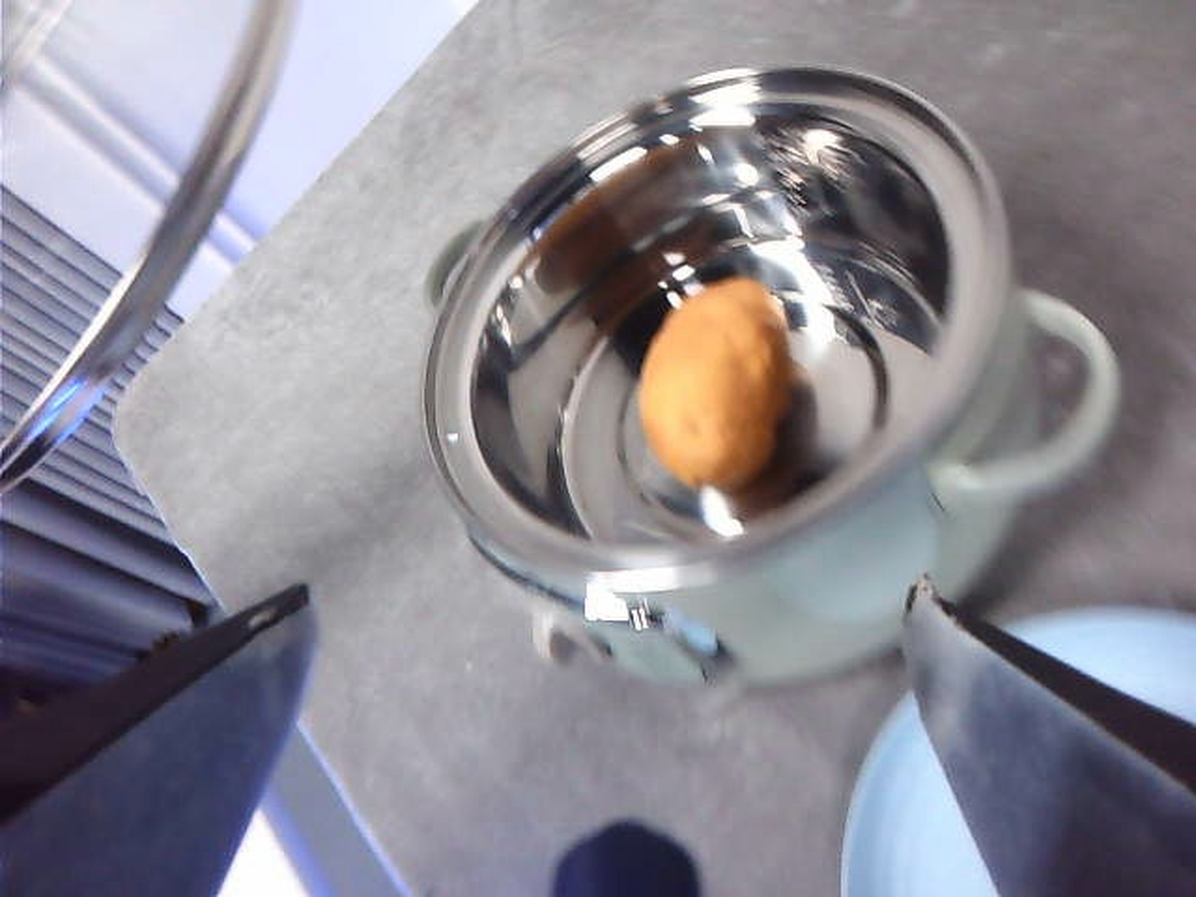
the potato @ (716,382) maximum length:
9.3 centimeters.
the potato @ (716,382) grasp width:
6.6 centimeters.
